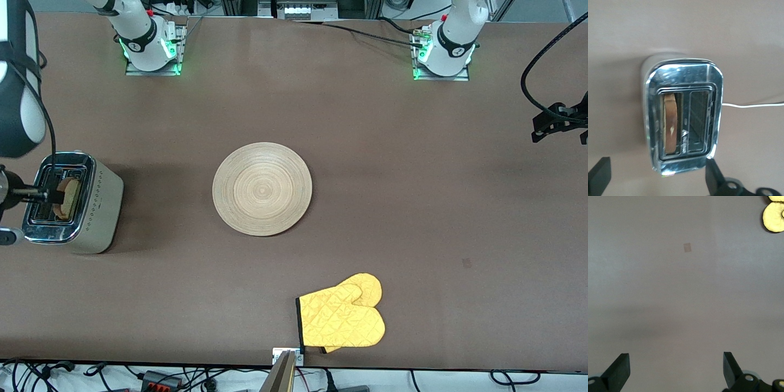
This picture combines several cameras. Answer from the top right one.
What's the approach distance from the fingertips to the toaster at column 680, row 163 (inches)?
7.5 in

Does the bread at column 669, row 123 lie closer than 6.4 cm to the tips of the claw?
no

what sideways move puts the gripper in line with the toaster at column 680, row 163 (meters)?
right by 0.034 m

